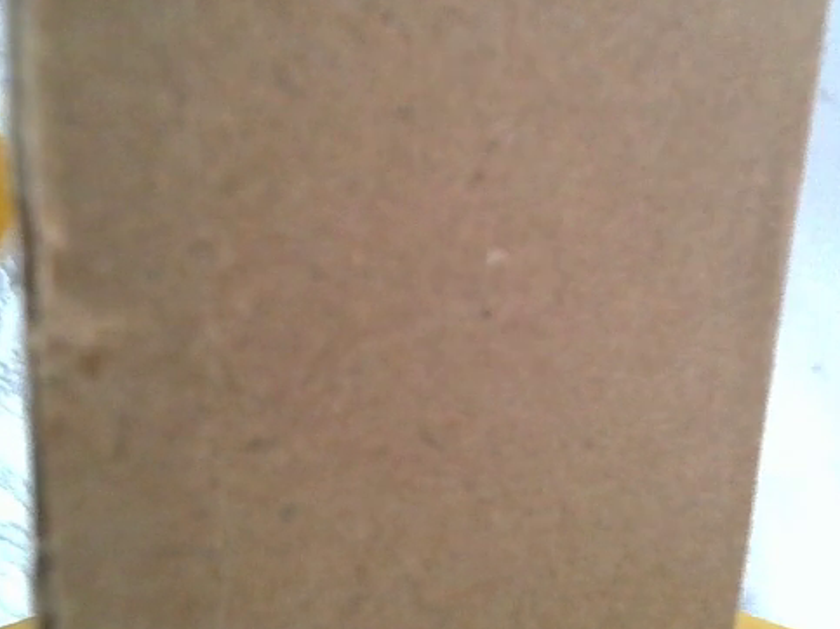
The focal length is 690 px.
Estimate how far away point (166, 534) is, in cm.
4.8
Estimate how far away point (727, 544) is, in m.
0.057
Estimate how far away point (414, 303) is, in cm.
5.0
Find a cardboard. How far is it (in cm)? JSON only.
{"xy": [411, 209], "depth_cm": 4.9}
